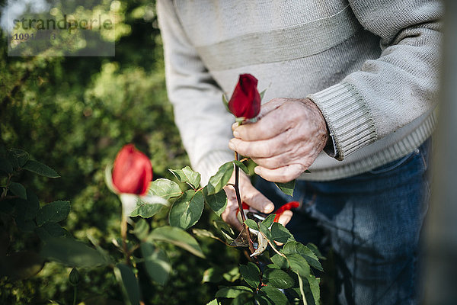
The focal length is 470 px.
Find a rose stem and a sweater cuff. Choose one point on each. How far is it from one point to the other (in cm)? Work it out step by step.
Rose stem: at (241, 203), depth ≈ 56.9 cm
Sweater cuff: at (346, 118), depth ≈ 60.8 cm
Offset in the image plane ≈ 17.2 cm
Depth offset = 60.8 − 56.9 = 3.9 cm
Straight-line distance = √(offset in the image plane² + depth offset²) = √(17.2² + 3.9²) = 17.6 cm
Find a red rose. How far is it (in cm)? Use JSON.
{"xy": [132, 171], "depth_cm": 42.5}
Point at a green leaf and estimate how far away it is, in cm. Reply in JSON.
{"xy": [71, 252], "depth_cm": 43.8}
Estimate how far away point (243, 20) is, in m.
0.754
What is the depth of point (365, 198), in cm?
82.5
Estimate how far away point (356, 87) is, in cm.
62.3
